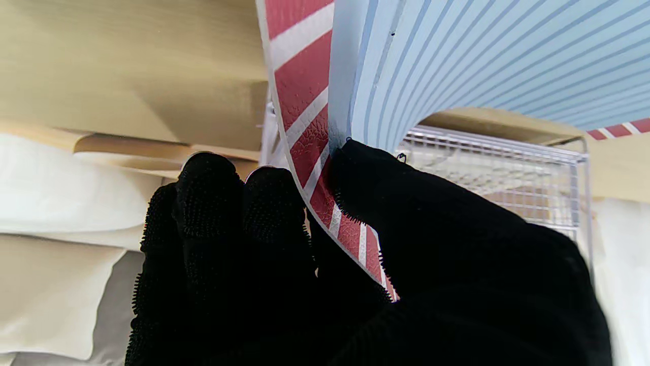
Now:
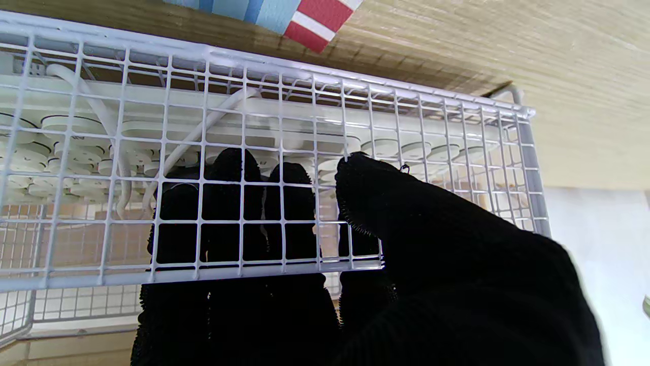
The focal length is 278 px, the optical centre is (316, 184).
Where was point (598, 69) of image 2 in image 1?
[634, 133]
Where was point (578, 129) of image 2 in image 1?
[626, 159]
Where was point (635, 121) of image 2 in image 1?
out of view
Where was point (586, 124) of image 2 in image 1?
[631, 157]
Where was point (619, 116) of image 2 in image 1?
out of view
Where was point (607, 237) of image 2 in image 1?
out of view
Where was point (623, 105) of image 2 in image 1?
out of view
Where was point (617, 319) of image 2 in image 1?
out of view
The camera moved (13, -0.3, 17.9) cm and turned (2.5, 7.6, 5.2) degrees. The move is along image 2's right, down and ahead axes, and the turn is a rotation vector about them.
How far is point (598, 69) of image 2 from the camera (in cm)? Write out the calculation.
In image 1: (634, 133)
Lens distortion: too large to triangulate
Depth by eye ≈ 16.2 cm
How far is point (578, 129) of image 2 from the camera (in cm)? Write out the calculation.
In image 1: (626, 159)
Lens distortion: too large to triangulate
Depth by eye ≈ 25.6 cm
